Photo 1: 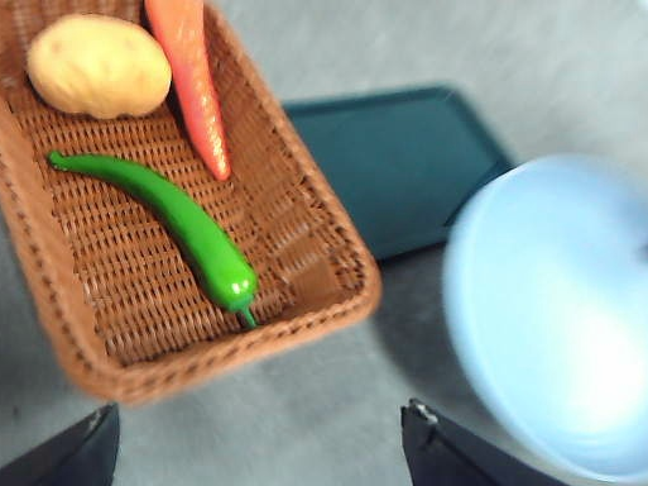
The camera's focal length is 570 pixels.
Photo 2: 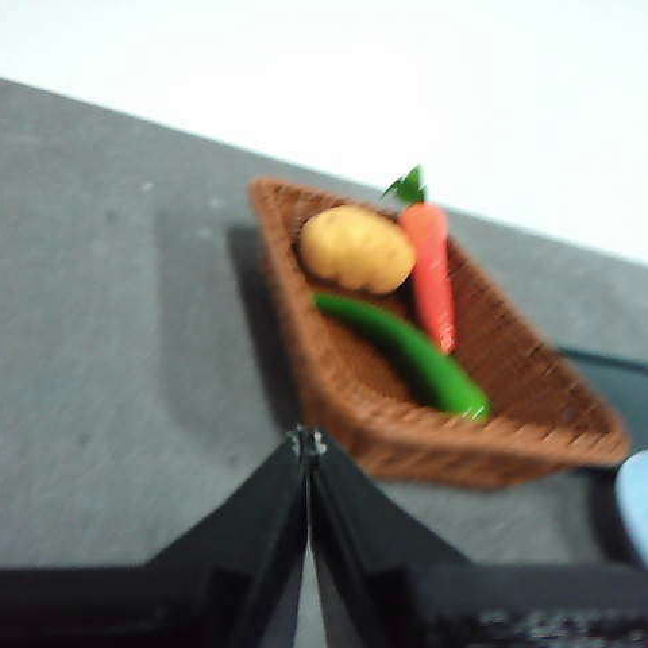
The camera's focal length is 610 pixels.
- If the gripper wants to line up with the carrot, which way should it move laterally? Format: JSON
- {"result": "right"}
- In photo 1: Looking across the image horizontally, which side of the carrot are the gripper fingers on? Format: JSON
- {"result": "right"}
